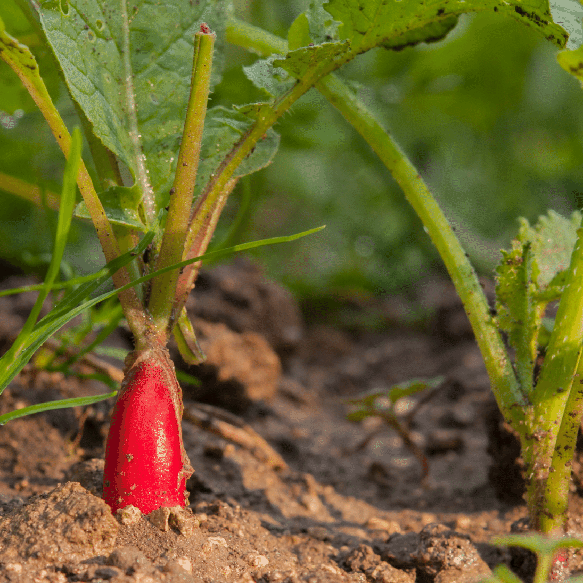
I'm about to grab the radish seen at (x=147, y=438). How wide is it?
Best guess: 1.6 centimetres.
